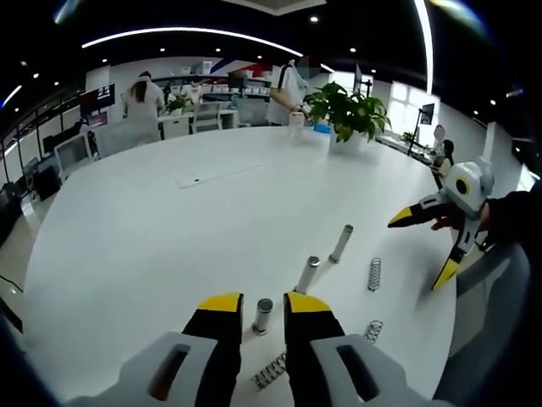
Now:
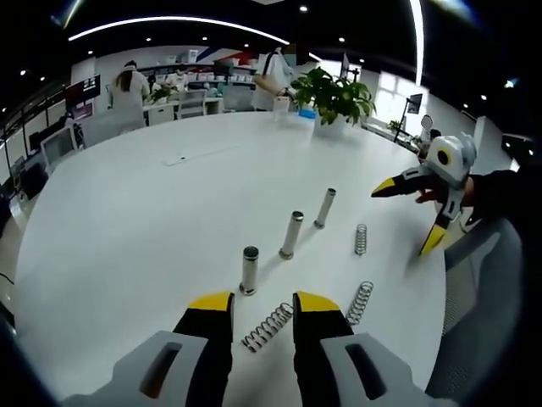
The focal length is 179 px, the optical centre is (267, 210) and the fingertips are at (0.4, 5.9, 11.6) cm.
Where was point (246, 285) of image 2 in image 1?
[259, 325]
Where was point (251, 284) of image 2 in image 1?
[264, 325]
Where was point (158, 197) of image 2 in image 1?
[171, 224]
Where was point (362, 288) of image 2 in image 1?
[372, 327]
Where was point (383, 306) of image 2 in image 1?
[390, 342]
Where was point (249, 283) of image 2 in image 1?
[261, 324]
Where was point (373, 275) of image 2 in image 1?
[384, 312]
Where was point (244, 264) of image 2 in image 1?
[258, 314]
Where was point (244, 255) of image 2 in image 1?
[258, 308]
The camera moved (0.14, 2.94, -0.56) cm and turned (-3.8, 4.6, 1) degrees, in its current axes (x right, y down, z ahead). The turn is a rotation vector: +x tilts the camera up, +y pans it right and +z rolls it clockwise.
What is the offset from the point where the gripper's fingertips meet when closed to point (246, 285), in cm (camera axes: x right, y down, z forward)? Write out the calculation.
Match in image 1: (259, 325)
Lens distortion: too large to triangulate
Depth: about 14.6 cm
Right of the camera: about -1.8 cm
Down from the camera: about 6.5 cm
Offset = (right, down, depth) - fingertips = (-1.8, 6.5, 14.6) - (0.4, 5.9, 11.6) = (-2.2, 0.6, 3.0) cm
Would the fingertips close on that exact spot? no
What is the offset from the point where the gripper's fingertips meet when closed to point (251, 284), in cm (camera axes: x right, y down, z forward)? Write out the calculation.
Match in image 1: (264, 325)
Lens distortion: too large to triangulate
Depth: about 14.6 cm
Right of the camera: about -1.3 cm
Down from the camera: about 6.4 cm
Offset = (right, down, depth) - fingertips = (-1.3, 6.4, 14.6) - (0.4, 5.9, 11.6) = (-1.7, 0.5, 3.0) cm
Would the fingertips close on that exact spot? no
